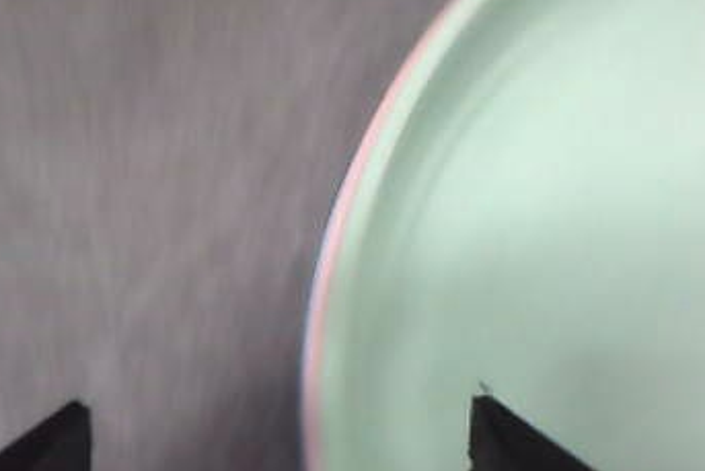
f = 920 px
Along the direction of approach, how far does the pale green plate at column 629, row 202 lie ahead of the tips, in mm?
89
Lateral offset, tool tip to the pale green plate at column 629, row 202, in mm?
right 77
